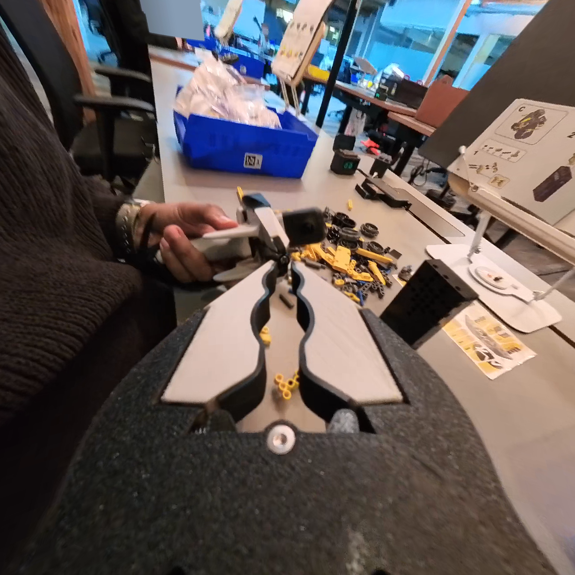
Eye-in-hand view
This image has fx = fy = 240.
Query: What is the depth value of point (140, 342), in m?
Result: 0.221 m from the camera.
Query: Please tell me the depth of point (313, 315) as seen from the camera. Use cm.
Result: 9.5 cm from the camera.
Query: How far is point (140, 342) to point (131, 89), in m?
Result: Roughly 1.566 m in a straight line.
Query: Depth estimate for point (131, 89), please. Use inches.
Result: Around 47.3 in.
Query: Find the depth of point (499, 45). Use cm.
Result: It's roughly 472.6 cm from the lens.
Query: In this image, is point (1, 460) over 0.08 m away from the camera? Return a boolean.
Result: true
